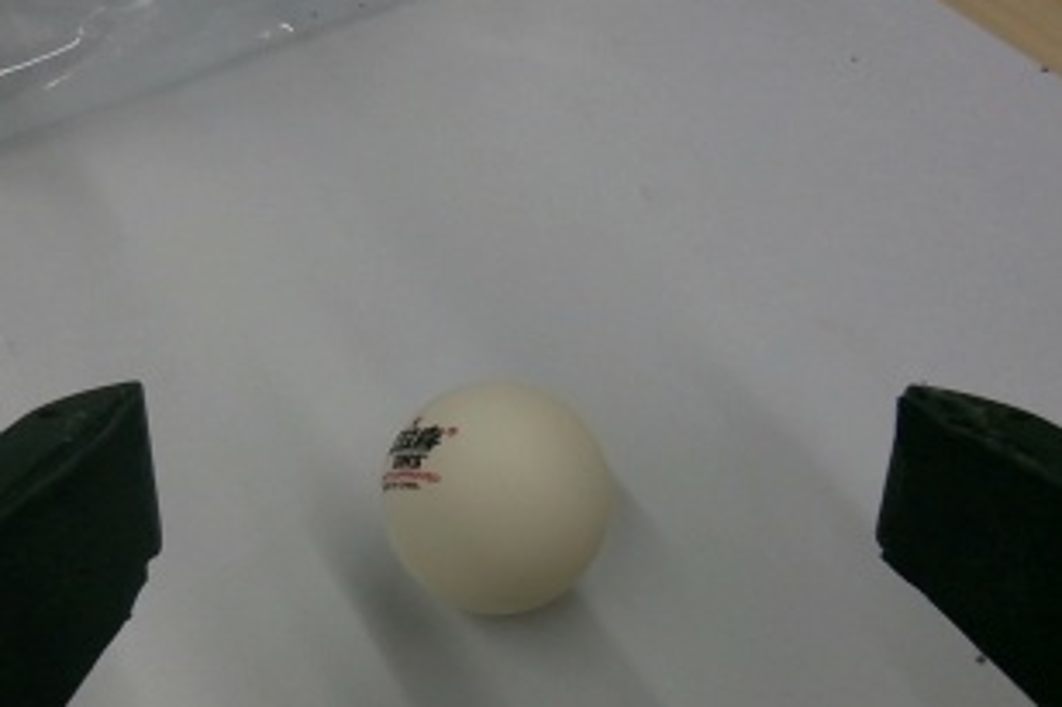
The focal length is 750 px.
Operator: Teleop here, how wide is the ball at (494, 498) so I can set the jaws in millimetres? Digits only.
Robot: 37
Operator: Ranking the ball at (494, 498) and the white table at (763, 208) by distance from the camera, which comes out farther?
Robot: white table
